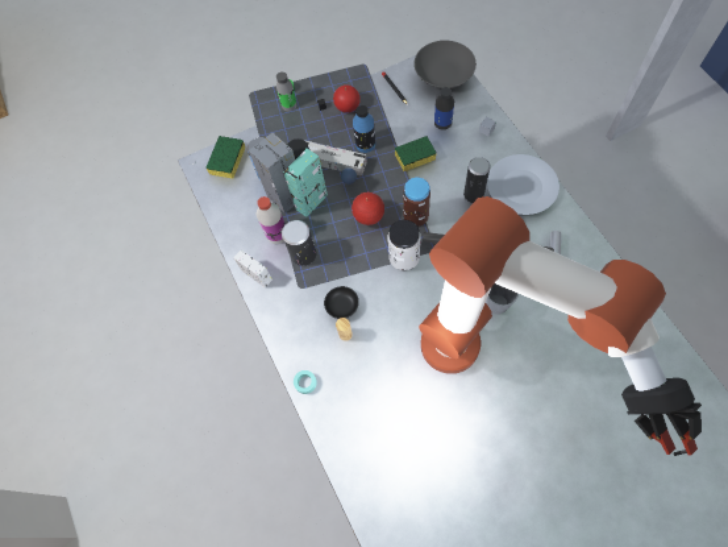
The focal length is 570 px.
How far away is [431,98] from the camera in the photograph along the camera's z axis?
1.65m

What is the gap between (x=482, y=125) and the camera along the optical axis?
155.7 centimetres

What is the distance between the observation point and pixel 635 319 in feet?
2.81

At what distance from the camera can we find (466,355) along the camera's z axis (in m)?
1.29

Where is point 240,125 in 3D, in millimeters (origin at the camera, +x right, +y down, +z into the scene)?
(-598, -717, 2818)

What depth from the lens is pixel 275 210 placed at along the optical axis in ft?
4.52

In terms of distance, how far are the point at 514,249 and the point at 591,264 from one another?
65.8 cm

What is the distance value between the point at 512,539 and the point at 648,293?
60.3 cm

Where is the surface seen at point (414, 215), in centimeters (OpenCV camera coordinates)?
(12.5, -14.4, 141.7)

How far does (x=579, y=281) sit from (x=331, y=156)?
0.86 metres

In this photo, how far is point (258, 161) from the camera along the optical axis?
1.35 metres

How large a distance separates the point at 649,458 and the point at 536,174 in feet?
2.44

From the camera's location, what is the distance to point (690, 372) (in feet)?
4.17

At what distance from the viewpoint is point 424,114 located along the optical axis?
1.62 metres

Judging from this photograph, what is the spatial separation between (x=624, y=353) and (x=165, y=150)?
2442mm

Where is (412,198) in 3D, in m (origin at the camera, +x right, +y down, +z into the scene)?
(0.116, -0.178, 1.354)

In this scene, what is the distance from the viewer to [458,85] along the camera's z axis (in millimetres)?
1611

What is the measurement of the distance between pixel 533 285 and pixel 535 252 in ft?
0.16
